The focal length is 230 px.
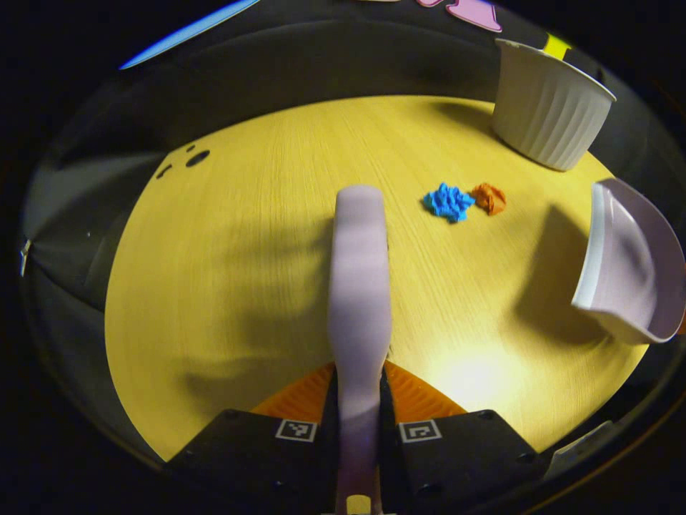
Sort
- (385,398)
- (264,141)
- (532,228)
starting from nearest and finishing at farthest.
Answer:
(385,398)
(532,228)
(264,141)

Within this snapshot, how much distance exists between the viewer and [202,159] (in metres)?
0.309

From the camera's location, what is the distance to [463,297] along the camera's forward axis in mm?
160

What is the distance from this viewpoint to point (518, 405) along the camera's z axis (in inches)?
4.17

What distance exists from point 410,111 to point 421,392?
1.403ft

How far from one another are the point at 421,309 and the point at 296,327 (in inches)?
3.82

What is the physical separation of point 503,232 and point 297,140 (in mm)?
297

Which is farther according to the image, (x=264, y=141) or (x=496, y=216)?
(x=264, y=141)

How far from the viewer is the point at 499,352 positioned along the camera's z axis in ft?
0.439

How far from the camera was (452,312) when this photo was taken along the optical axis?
0.512ft

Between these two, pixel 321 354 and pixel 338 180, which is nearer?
pixel 321 354

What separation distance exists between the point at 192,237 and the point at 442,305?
0.884 feet

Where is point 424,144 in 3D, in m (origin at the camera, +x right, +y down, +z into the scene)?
(0.104, -0.170, 0.253)

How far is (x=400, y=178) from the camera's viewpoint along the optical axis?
0.744 ft

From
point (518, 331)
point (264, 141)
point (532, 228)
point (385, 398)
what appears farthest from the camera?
point (264, 141)

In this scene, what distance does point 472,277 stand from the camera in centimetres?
16.7

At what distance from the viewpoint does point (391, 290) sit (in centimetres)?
17.1

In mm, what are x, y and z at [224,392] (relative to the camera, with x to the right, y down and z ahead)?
(-104, 127, 142)

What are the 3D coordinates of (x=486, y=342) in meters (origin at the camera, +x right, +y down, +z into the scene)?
(0.110, 0.074, 0.140)

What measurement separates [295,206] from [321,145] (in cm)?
12.2

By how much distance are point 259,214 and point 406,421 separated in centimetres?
23.3

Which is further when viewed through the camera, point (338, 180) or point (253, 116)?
point (253, 116)

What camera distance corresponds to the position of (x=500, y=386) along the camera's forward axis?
12.0 cm
